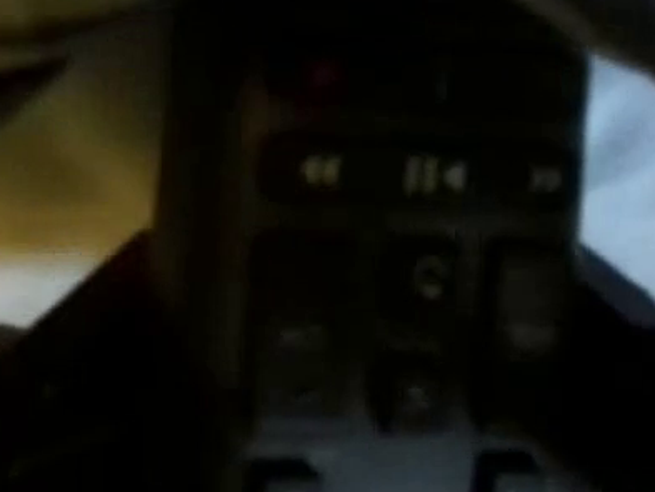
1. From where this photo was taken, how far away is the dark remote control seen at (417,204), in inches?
5.1 in.
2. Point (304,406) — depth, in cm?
12.8 cm.
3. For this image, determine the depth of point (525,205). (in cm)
13.3 cm.
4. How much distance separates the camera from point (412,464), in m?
0.133 m.
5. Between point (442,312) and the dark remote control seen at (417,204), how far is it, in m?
0.012 m.
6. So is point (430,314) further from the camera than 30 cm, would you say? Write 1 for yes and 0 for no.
0
